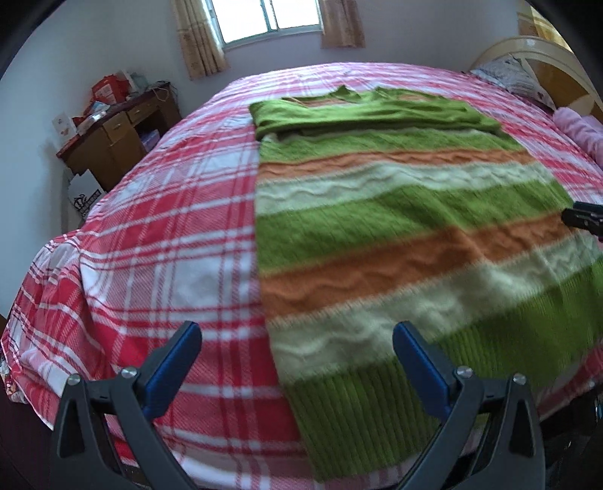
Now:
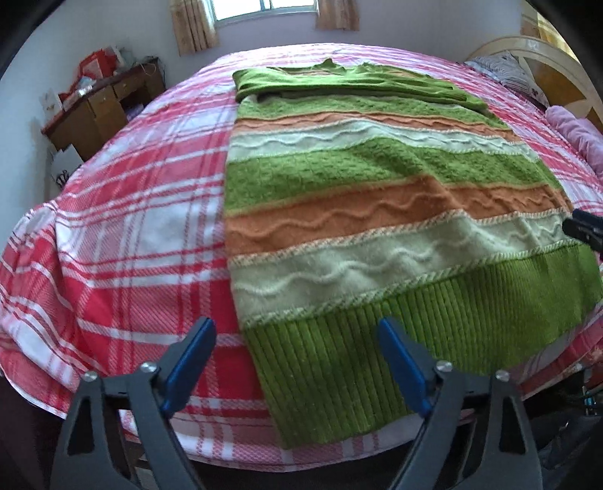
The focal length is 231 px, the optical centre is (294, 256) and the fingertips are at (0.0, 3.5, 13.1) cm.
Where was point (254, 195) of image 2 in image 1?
[287, 254]
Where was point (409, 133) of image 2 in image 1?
[431, 173]
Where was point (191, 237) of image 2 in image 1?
[226, 294]
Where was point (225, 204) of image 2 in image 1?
[258, 262]
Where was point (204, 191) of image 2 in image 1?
[234, 245]
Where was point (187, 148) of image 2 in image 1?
[211, 194]
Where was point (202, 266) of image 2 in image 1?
[239, 323]
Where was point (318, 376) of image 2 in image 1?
[351, 421]
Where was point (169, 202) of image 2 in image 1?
[200, 255]
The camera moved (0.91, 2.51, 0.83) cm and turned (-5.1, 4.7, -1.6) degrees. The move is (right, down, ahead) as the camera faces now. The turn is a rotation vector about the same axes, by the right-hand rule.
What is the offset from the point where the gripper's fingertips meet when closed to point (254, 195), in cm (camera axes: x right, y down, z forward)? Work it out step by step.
Same point in image 1: (287, 254)
Lens distortion: too large to triangulate
Depth ≈ 15.0 cm
Right of the camera ≈ -2.7 cm
Down from the camera ≈ -4.2 cm
From the fingertips = (right, down, depth) − fingertips = (-2.7, -4.2, 15.0) − (0.0, 3.5, 13.1) = (-2.7, -7.7, 1.9) cm
If I closed now, would that point be between the fingertips? no
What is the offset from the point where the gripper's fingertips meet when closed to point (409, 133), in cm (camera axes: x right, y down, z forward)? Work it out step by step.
Same point in image 1: (431, 173)
Lens distortion: too large to triangulate
Depth ≈ 17.6 cm
Right of the camera ≈ 10.9 cm
Down from the camera ≈ -11.7 cm
From the fingertips = (right, down, depth) − fingertips = (10.9, -11.7, 17.6) − (0.0, 3.5, 13.1) = (10.9, -15.2, 4.5) cm
If I closed now, would that point be between the fingertips? no
